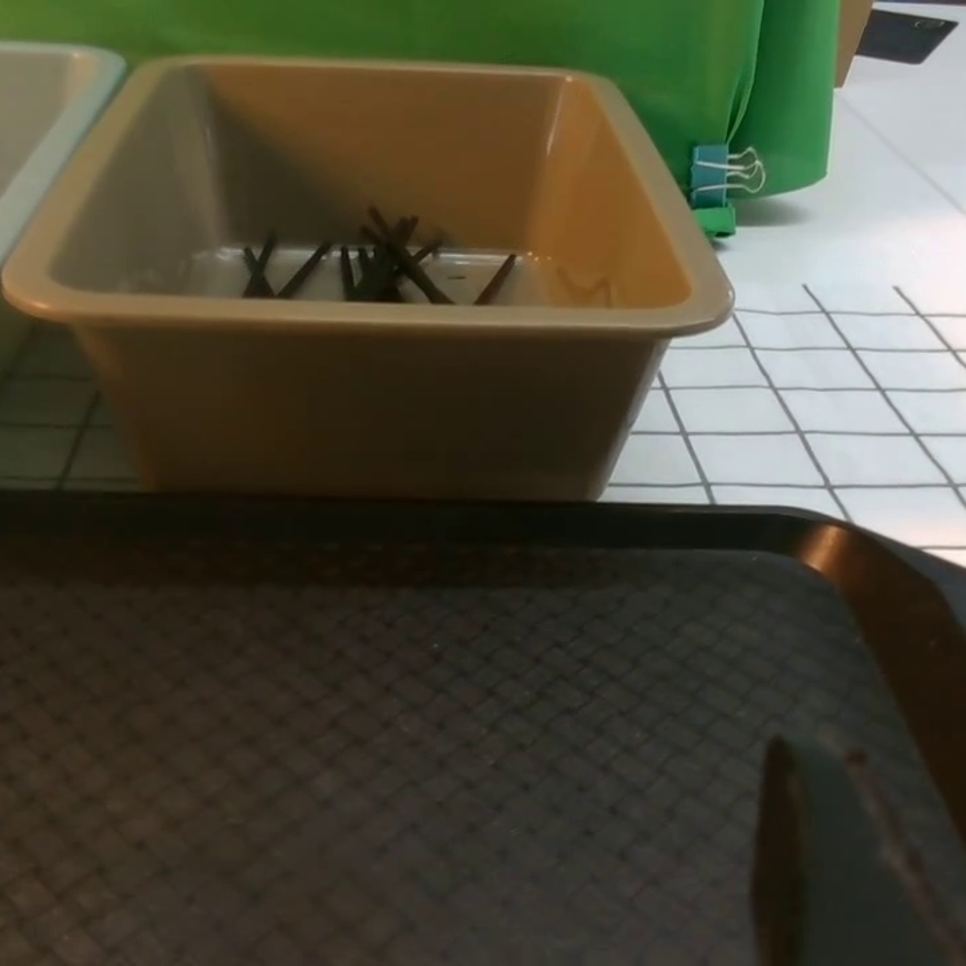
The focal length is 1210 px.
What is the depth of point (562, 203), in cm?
62.9
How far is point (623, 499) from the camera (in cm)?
47.0
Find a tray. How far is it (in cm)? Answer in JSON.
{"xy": [40, 726], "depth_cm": 34.0}
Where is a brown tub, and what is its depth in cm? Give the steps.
Pixel: (309, 393)
Edges: (7, 267), (730, 290)
Span in the image = √((730 - 7)² + (290 - 267)²) = 723 px
Physical span ≈ 23.1 cm
Distance from the camera = focal length · physical span / span in the image = 1210 · 23.1 / 723 = 38.7 cm
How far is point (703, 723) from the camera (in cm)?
35.7
